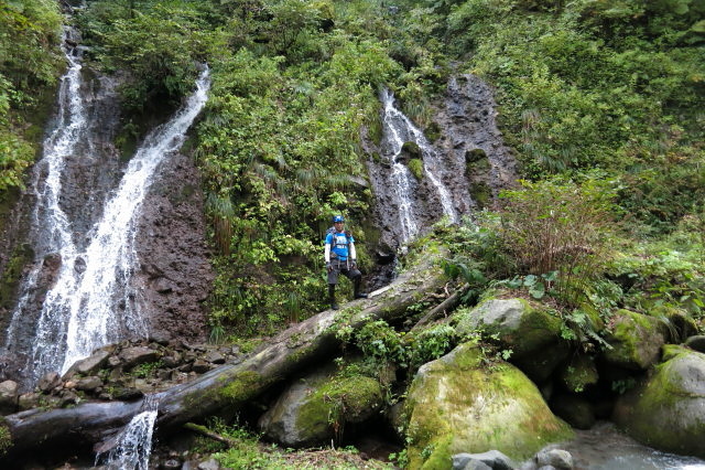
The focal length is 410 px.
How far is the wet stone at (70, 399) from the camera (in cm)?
612.9
